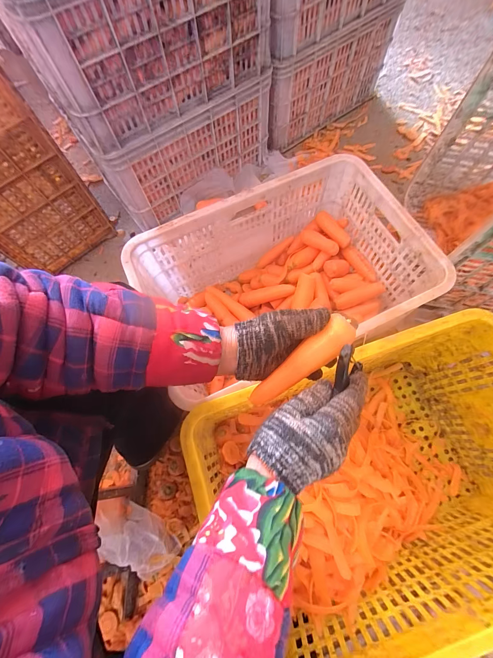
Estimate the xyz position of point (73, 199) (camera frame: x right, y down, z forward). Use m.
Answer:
(-0.456, -0.340, 0.725)

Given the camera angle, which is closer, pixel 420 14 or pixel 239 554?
pixel 239 554

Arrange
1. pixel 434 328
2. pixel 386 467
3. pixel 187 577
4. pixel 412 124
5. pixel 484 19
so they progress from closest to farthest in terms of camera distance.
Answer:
pixel 187 577 → pixel 434 328 → pixel 386 467 → pixel 412 124 → pixel 484 19

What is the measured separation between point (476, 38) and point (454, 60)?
0.156 m

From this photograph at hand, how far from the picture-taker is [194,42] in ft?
1.874

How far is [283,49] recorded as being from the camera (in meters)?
0.722

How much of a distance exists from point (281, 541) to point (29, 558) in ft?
0.540

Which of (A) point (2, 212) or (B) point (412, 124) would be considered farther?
(B) point (412, 124)

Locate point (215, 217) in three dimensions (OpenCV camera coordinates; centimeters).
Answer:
(-6.3, -22.9, 56.8)

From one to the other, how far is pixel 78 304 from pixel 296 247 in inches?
22.97

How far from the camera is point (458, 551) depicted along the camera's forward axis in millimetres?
451

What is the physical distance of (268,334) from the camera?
286 mm

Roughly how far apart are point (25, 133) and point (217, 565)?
81.0 centimetres

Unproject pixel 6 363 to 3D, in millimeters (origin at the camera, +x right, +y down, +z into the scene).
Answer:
(-185, 27, 212)

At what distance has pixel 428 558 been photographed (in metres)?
0.463

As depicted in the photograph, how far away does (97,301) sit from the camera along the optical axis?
0.256 meters

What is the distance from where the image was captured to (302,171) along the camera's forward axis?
0.578 m

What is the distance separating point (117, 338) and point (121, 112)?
1.973ft

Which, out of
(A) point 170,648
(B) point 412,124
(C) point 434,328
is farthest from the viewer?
(B) point 412,124

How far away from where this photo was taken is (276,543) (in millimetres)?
203

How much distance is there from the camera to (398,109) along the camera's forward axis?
104.7 centimetres

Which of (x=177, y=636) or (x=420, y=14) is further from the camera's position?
(x=420, y=14)

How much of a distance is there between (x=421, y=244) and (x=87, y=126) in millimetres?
722
